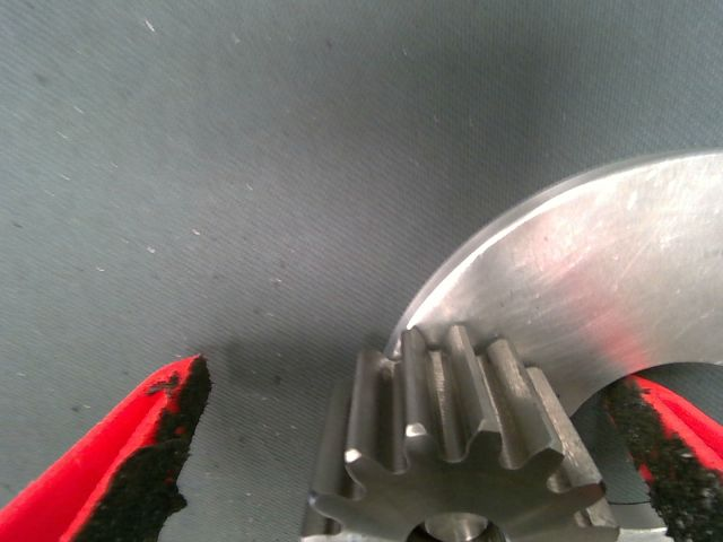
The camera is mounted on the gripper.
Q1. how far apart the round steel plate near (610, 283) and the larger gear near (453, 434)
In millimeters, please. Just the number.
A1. 45

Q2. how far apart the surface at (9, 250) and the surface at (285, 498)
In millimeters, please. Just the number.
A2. 93

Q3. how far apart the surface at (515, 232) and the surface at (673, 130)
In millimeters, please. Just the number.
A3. 36

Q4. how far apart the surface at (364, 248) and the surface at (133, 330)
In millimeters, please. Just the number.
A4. 59

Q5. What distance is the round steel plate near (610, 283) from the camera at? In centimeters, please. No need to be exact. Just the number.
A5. 9

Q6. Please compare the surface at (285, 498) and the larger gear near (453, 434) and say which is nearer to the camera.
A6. larger gear near (453, 434)

